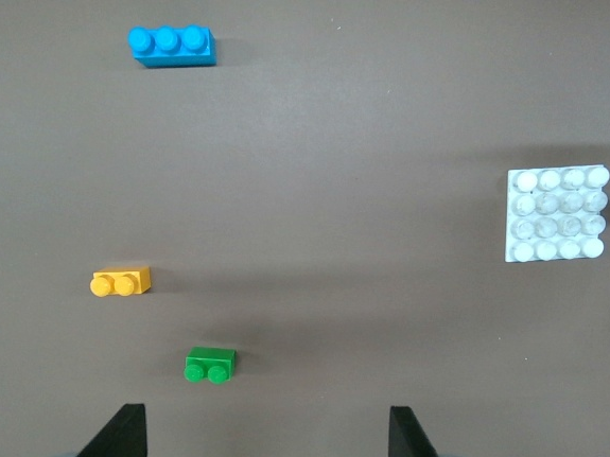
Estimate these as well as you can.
Operator: To centre the green two-stud plastic brick seen at (213,365) in the photo, should the green two-stud plastic brick seen at (213,365) be slid right or left, as seen from the camera?
Robot: right
Operator: To close up the packing gap between the gripper and the yellow block seen at (124,281), which direction should the yellow block seen at (124,281) be pushed, as seen from the camera, left or right?
Robot: right
Operator: Moving the yellow block seen at (124,281) the least distance sideways to touch a side border, which border, left or right, would it touch?
Robot: left
